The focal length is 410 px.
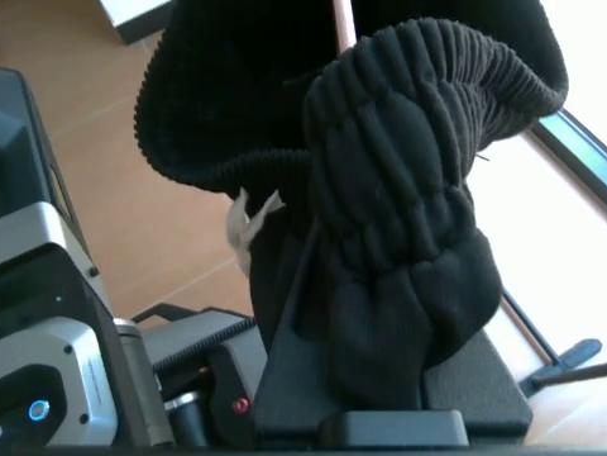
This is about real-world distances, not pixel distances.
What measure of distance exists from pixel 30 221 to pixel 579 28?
1.504m

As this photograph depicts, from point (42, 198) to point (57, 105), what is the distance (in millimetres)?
1448

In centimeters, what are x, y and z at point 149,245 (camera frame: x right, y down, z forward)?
(-47.4, 5.3, 131.4)

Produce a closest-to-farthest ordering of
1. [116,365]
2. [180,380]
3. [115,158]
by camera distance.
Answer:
[116,365]
[180,380]
[115,158]

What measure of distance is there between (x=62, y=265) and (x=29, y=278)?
3.0cm

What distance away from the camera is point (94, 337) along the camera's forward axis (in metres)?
0.382

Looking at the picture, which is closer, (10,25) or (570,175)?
(570,175)

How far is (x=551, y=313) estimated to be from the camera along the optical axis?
3.453 ft

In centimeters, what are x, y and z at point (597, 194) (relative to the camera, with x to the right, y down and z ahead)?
(88.5, -10.1, 115.9)

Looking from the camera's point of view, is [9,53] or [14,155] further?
[9,53]

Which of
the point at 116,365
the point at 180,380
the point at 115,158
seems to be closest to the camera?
the point at 116,365

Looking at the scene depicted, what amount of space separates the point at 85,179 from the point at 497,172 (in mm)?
1377

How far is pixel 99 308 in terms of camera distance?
410mm

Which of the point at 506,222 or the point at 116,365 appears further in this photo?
the point at 506,222

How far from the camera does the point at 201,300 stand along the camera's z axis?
120.9cm

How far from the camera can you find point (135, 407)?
0.377 m

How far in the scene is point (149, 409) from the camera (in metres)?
0.435

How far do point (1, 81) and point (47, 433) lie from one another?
391 millimetres

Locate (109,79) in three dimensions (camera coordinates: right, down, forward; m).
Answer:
(-0.755, -0.584, 1.657)

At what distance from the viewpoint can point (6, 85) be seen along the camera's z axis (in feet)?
1.618

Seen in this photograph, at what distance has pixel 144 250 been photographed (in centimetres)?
130.7

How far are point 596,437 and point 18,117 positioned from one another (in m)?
1.284

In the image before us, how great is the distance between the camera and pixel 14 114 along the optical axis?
0.475 meters
